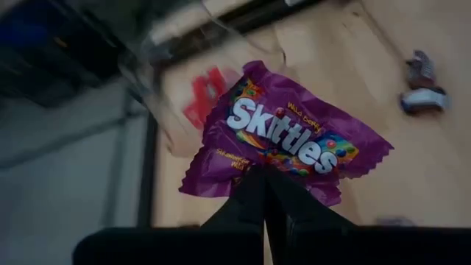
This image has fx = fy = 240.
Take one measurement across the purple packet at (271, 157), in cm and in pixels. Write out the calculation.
True size: about 7.6 cm
Edges: (206, 117), (339, 198)
Size in the image = sqrt((339 - 206)^2 + (198 - 117)^2) = 156 px
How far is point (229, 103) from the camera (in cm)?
10.9
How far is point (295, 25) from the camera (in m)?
0.411
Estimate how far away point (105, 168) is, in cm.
168.2
